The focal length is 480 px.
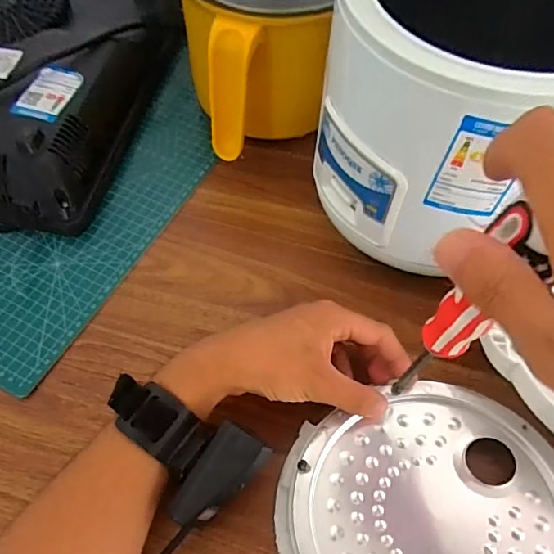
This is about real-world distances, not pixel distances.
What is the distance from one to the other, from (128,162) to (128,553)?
14.41 inches

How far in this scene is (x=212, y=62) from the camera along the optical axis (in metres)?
0.42

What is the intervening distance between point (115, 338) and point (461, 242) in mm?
286

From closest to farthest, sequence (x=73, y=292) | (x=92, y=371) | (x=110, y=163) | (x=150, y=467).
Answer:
(x=150, y=467) < (x=92, y=371) < (x=73, y=292) < (x=110, y=163)

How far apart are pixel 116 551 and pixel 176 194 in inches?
12.74

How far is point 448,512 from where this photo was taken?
300 millimetres

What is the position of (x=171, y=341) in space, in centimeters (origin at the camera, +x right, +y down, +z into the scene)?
(-8.7, 5.4, 38.8)

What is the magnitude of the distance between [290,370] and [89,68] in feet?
1.19

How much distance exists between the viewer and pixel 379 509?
0.30 m

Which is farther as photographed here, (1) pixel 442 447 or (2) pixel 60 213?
(2) pixel 60 213

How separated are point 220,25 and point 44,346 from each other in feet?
0.92

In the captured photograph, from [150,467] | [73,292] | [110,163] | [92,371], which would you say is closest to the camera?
[150,467]

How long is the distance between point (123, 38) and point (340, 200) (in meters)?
0.29

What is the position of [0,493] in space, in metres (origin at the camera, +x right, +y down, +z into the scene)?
(-0.196, 0.152, 0.308)

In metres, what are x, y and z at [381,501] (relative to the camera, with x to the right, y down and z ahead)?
(0.069, 0.148, 0.302)

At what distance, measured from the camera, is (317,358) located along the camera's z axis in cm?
31.3

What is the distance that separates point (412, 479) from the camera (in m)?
0.31

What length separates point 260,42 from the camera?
0.43 metres

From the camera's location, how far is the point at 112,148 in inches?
19.47

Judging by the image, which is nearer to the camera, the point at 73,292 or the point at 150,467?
the point at 150,467

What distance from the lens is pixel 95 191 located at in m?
0.47

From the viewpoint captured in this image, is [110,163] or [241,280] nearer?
[241,280]

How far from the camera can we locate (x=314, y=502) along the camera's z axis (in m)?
0.30
